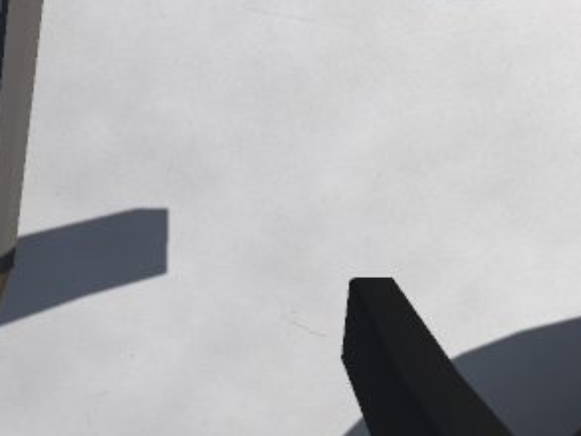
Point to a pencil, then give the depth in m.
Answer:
(10, 111), 0.163 m

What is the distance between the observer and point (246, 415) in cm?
23.1

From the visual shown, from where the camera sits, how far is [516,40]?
0.18 m

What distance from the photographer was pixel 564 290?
0.733 ft

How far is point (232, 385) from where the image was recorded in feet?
0.74

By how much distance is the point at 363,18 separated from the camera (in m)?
0.17
